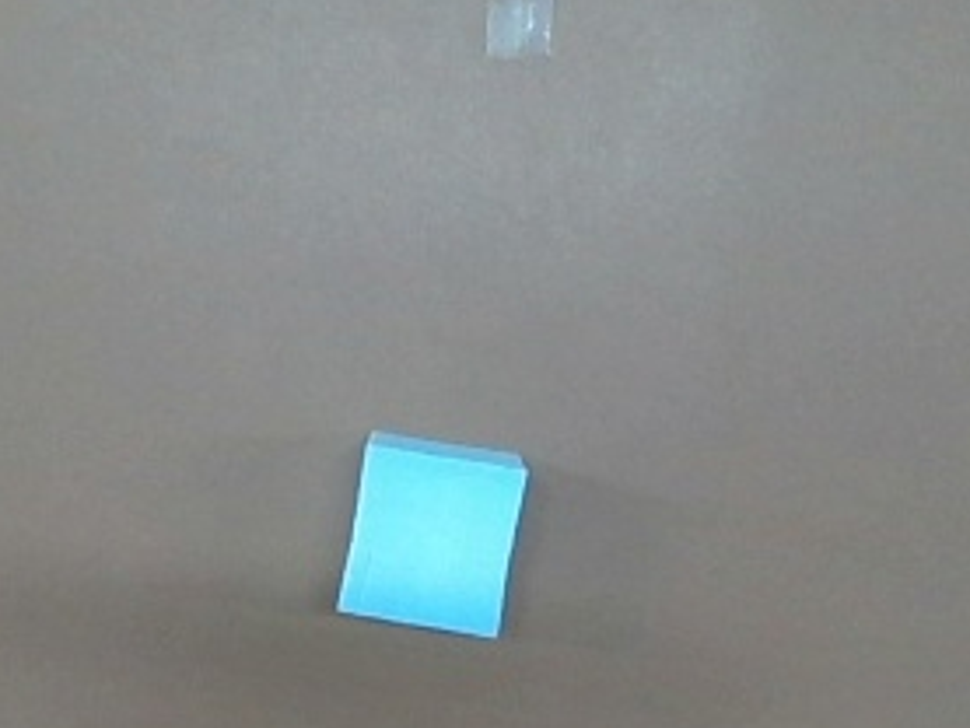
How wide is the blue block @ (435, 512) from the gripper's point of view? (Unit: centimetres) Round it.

About 6 centimetres

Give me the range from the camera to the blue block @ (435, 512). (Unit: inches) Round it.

About 19 inches

